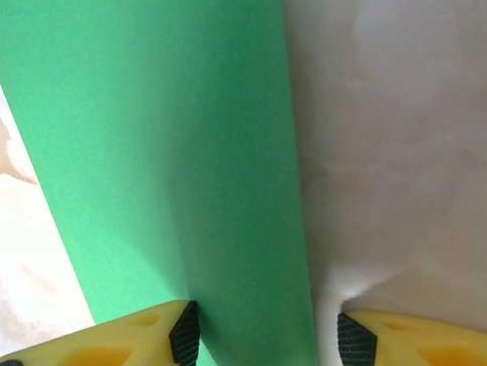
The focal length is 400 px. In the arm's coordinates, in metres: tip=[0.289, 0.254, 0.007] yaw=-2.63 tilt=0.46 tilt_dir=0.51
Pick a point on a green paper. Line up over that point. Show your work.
Green paper: at (135, 38)
Where the gripper would land: (276, 318)
Gap right in the image ≈ -0.028 m
Gap up in the image ≈ 0.063 m
Image right, in the arm's axes = (cos(yaw), sin(yaw)) = (cos(-2.63), sin(-2.63)) = (-0.872, -0.490)
Image up, in the arm's axes = (-sin(yaw), cos(yaw)) = (0.490, -0.872)
Move = gap right * image right + gap up * image up = -0.028 * (-0.872, -0.490) + 0.063 * (0.490, -0.872) = (0.055, -0.041) m
New position = tip + move = (0.289, 0.254) + (0.055, -0.041) = (0.344, 0.213) m
Distance to move = sqrt(0.055^2 + (-0.041)^2) = 0.069 m
Already lined up (within 0.02 m)? 0.069 >= 0.02, so no
